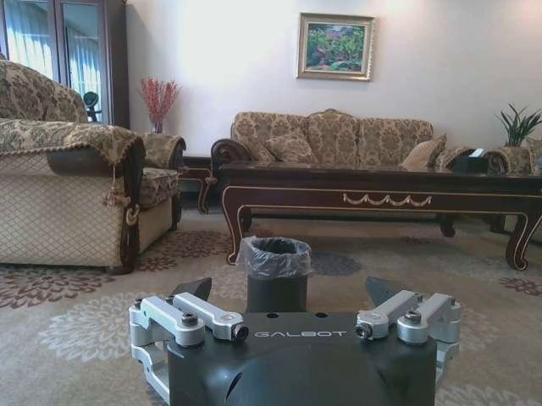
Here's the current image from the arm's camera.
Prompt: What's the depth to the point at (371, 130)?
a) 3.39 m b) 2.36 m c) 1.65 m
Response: a

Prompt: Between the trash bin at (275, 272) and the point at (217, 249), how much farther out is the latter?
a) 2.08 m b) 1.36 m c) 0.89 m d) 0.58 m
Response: c

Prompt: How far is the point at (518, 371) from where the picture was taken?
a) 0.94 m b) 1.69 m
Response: a

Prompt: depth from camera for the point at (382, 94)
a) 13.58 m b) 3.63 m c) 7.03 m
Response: b

